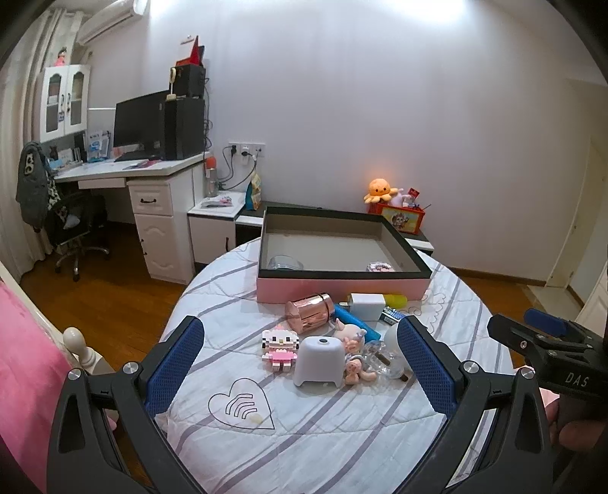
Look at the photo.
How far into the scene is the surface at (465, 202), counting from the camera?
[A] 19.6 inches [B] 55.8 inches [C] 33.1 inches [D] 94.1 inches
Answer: B
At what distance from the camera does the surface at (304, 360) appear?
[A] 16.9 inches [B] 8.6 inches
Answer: B
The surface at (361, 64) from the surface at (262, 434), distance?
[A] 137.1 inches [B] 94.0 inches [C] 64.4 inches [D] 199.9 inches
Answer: C
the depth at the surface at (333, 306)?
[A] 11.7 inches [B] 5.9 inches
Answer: A
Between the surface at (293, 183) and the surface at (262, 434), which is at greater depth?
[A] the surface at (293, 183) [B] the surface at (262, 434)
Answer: A
